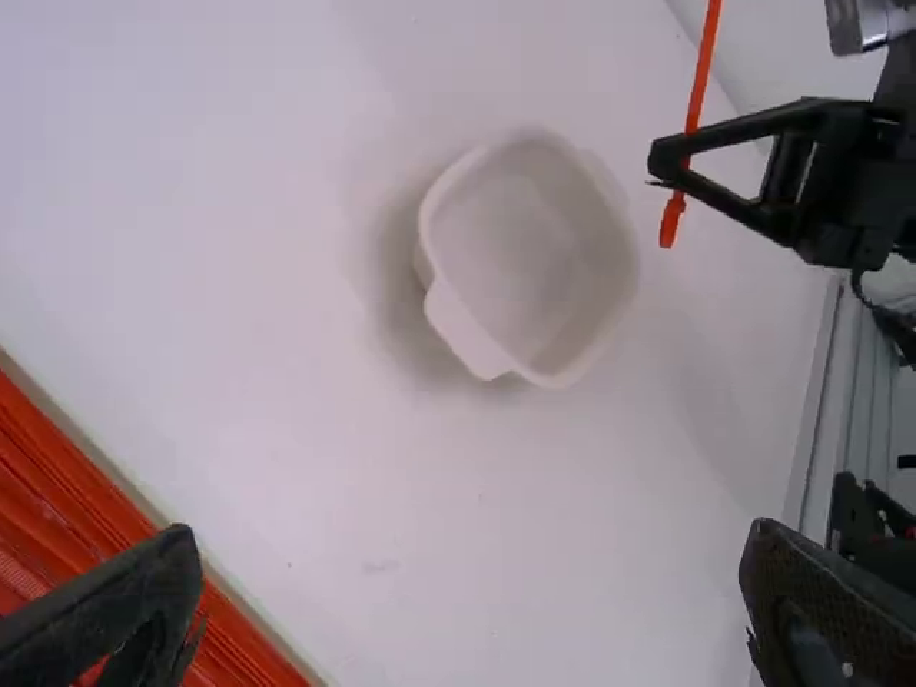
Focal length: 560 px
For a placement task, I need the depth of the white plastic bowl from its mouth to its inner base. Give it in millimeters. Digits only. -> 41
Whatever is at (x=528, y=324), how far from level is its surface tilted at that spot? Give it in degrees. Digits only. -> 0
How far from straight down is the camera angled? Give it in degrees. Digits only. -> 41
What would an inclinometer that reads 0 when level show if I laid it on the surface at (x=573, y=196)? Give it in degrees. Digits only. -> 70
